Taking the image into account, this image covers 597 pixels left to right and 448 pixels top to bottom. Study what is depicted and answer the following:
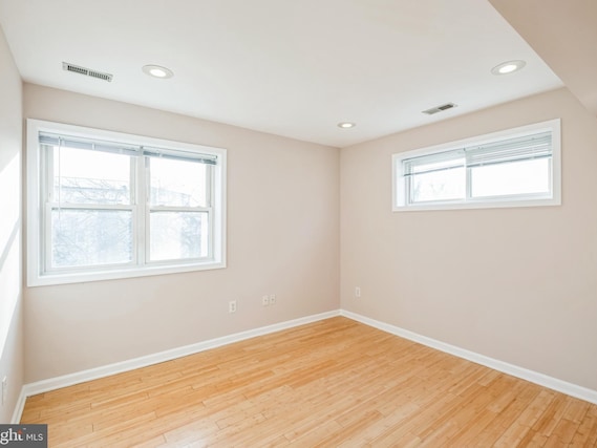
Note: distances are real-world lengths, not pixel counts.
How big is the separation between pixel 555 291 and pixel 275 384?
247 centimetres

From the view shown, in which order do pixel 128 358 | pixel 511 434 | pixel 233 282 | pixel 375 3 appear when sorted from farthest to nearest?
1. pixel 233 282
2. pixel 128 358
3. pixel 511 434
4. pixel 375 3

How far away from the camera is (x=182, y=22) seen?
1.74 meters

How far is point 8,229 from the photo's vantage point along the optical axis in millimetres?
2061

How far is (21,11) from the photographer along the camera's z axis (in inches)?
66.5

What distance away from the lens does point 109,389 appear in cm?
261

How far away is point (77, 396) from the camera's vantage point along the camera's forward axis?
252 cm

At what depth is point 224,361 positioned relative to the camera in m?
3.10

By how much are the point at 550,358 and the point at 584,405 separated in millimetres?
364

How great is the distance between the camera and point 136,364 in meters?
2.98

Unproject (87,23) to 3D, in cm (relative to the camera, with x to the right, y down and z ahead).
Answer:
(-118, -112, 178)

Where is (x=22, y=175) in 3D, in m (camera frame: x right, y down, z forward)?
(-2.13, -0.37, 2.48)

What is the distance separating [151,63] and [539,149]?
3.20 meters

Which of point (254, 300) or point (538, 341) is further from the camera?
point (254, 300)

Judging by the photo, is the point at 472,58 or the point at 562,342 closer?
the point at 472,58

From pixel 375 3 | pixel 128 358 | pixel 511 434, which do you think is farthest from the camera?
pixel 128 358

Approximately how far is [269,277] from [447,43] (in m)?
2.98

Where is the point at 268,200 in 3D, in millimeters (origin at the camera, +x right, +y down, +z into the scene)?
(-373, -286, 3870)

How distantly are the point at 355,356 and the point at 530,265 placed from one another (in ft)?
6.03

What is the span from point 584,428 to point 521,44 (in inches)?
99.1

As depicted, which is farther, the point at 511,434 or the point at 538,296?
the point at 538,296

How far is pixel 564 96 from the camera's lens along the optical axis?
241 centimetres

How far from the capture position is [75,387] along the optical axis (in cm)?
264
